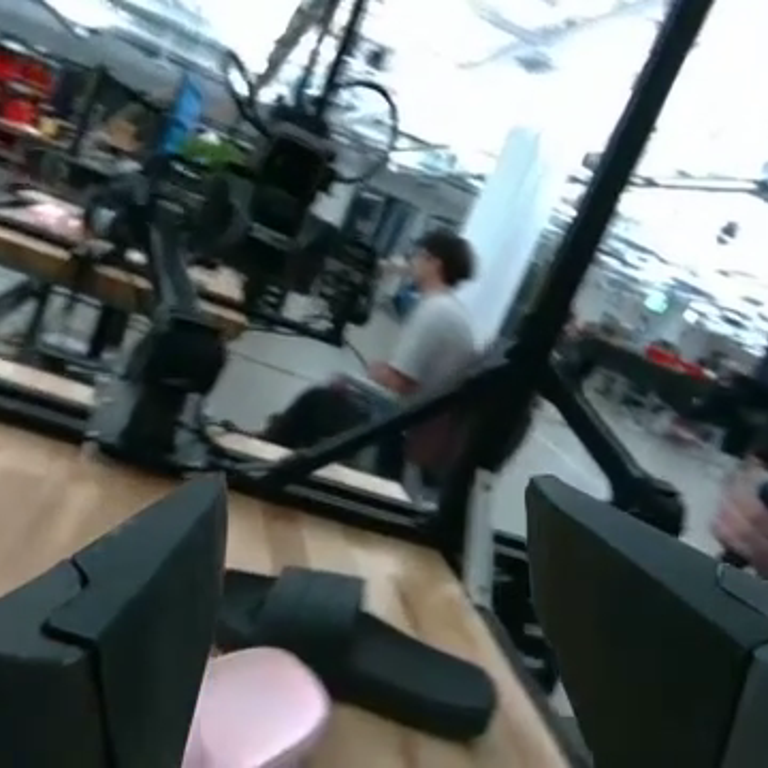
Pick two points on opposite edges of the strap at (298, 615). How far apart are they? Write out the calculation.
True span ≈ 6.9 cm
Endpoints: (262, 605), (354, 632)
Apparent span = √((354 - 262)² + (632 - 605)²) = 96 px
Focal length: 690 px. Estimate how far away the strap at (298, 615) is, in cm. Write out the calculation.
Depth = focal length × true span / apparent span = 690 × 6.9 / 96 = 49.6 cm
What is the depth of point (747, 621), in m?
0.062
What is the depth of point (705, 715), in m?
0.063
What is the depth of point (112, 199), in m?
1.682
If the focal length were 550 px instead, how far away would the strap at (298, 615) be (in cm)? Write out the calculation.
Depth = focal length × true span / apparent span = 550 × 6.9 / 96 = 39.5 cm
